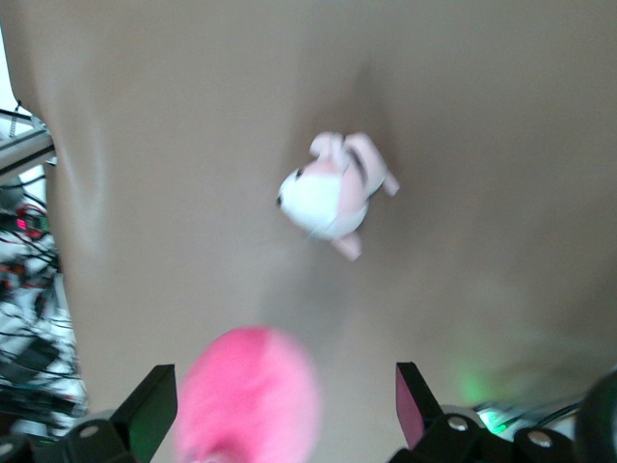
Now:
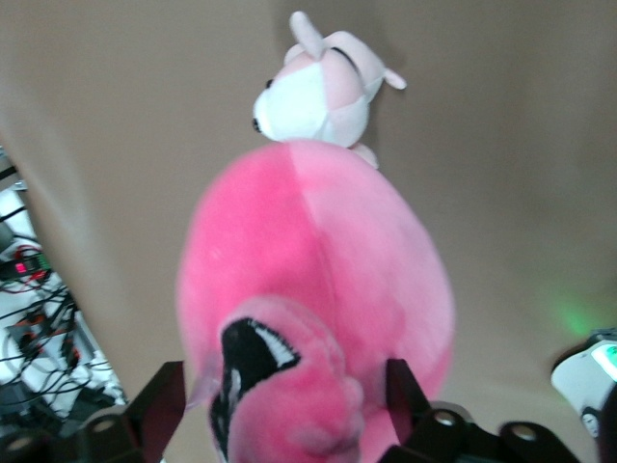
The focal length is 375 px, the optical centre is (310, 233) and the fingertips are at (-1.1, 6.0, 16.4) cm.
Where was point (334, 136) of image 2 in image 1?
[334, 231]
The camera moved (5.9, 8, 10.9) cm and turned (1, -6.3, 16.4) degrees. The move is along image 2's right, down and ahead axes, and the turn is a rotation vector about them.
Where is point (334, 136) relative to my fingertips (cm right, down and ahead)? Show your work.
Match in image 1: (334, 231)
Lens distortion: small
With the camera's turn undone = (334, 231) rotated by (-1, 6.3, -16.4) degrees = (375, 225)
Shift in y = 225 - 136 = 89 px
Pixels from centre = 225 - 233 = -8 px
Depth = (focal length · move down - pixels from centre · move ahead) / shift = (375 · 8 - (-8) · 10.9) / 89 = (3000 - (-87.2)) / 89 = 3087.2 / 89 = 34.7 cm
Right of the camera = (x - centre x) · depth / focal length = (334 - 310) · 34.7 / 375 = 2.2 cm
Down from the camera = (y - centre y) · depth / focal length = (136 - 233) · 34.7 / 375 = -9.0 cm
From the fingertips = (right, down, depth) - fingertips = (2.2, -9.0, 34.7) - (-1.1, 6.0, 16.4) = (3.3, -15.0, 18.3) cm
Between the fingers? no
